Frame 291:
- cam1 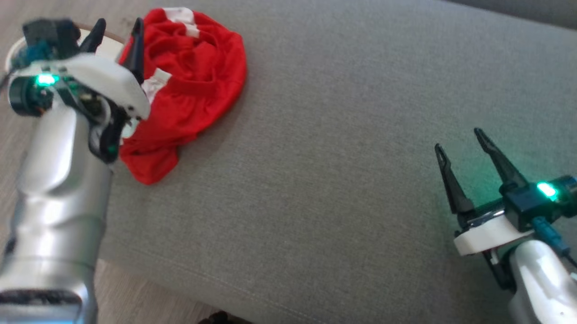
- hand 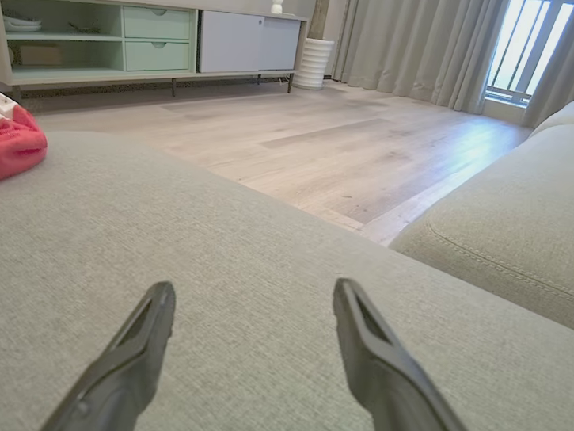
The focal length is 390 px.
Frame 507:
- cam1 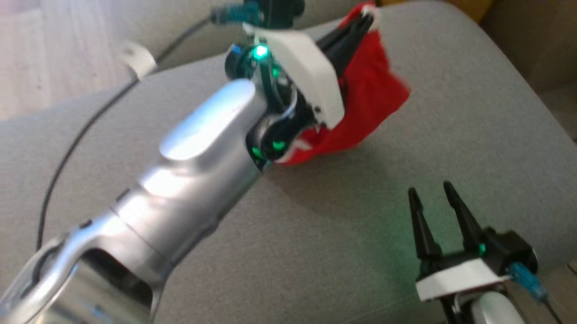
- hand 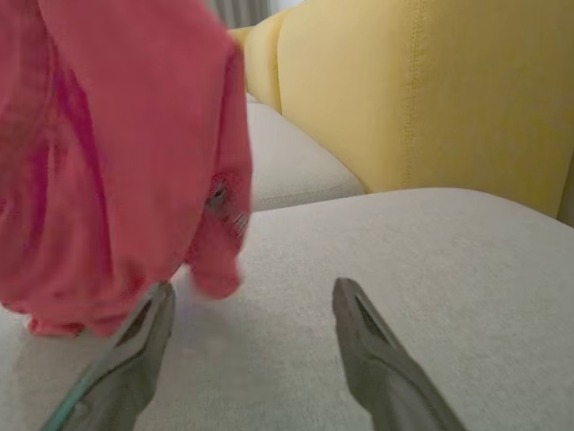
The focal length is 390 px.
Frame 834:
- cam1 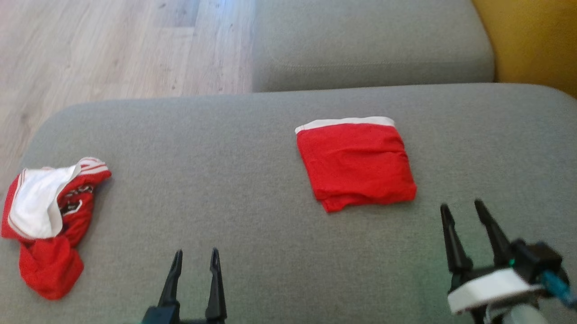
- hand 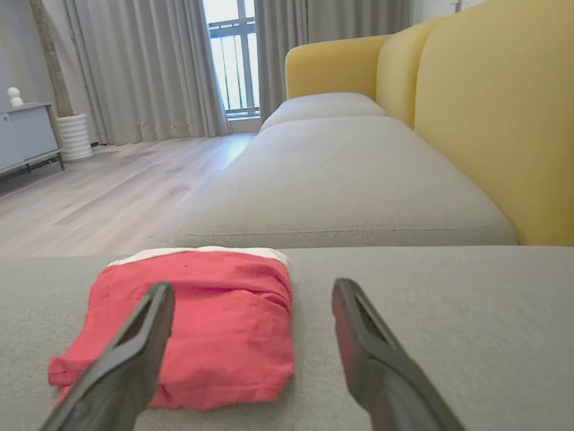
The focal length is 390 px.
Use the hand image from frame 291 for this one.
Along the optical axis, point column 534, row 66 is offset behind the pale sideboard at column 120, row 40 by 1.30m.
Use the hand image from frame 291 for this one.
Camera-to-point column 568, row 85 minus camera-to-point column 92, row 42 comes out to 0.96m.
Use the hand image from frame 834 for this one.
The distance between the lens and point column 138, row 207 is 1.90m.
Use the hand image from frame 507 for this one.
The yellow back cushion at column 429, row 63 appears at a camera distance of 0.59m.
